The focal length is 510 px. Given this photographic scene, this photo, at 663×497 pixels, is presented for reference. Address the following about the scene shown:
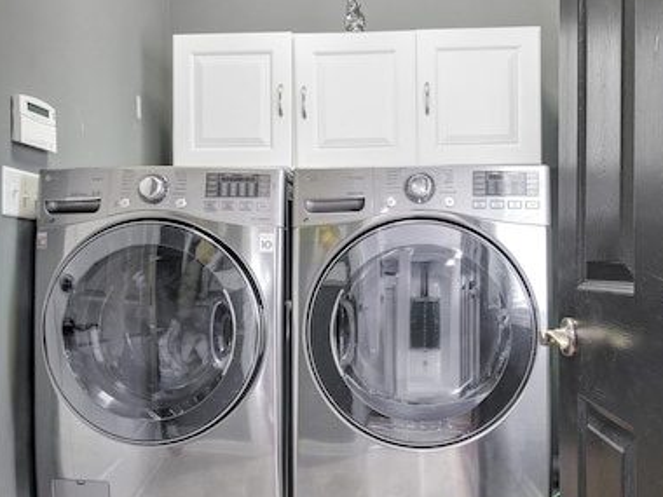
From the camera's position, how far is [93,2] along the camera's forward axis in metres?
1.86

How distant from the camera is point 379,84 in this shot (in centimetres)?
187

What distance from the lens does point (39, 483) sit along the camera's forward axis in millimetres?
1445

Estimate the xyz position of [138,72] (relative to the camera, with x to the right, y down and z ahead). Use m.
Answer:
(-0.74, -0.69, 2.14)

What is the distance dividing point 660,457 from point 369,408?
865mm

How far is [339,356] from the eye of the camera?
1393mm

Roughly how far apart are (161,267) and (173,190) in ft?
0.69

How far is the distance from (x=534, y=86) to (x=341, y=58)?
69 centimetres

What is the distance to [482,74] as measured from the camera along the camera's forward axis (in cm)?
180

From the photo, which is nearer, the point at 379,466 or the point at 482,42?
the point at 379,466

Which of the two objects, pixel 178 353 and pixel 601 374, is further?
pixel 178 353

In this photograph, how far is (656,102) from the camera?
2.01 ft

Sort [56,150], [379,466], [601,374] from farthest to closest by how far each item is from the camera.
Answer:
[56,150]
[379,466]
[601,374]

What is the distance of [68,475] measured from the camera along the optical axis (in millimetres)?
1432

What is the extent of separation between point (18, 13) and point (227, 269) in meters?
0.88

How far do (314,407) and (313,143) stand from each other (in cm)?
96

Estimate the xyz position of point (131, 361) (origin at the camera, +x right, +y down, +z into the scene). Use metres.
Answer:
(-0.54, 0.31, 1.45)

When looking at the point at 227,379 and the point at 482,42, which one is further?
the point at 482,42

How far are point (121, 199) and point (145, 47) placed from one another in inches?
39.8

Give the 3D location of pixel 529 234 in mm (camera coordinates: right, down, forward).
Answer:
(535, -37, 1340)

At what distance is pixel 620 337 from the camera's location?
0.69 m

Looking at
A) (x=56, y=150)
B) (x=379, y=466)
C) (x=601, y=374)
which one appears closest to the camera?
(x=601, y=374)

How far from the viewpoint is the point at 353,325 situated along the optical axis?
4.60 ft
